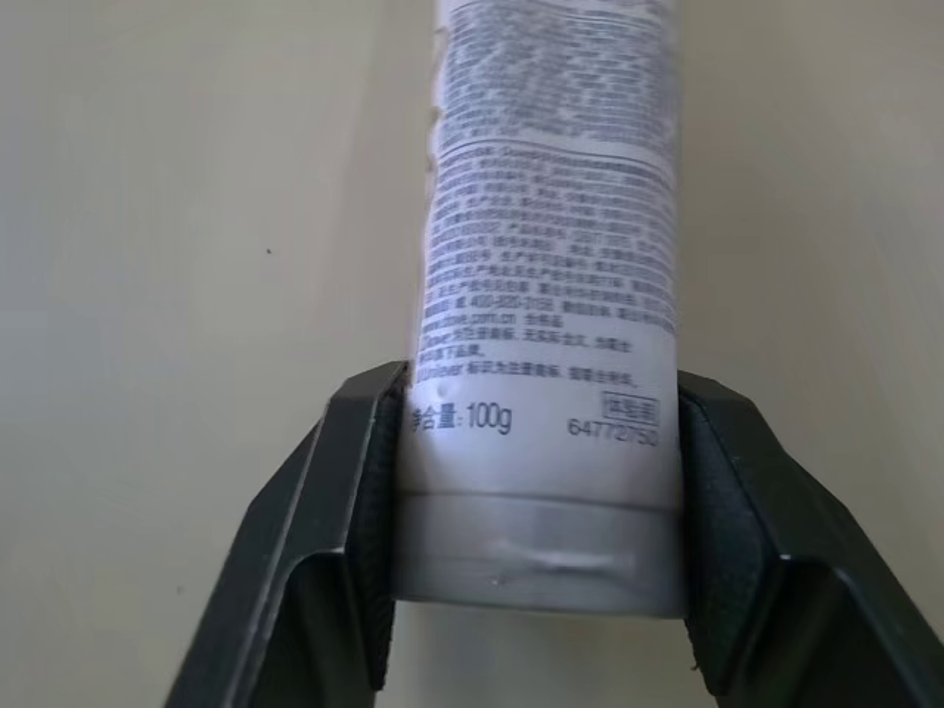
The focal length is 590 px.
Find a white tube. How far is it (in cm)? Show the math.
Pixel: (547, 267)
Edges: (421, 309), (673, 309)
Span in the image = 673 − 421 = 252 px
Real span ≈ 3.5 cm
Depth = focal length × real span / span in the image = 590 × 3.5 / 252 = 8.2 cm
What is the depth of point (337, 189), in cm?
12.5
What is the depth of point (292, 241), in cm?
12.1
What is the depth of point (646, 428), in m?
0.073
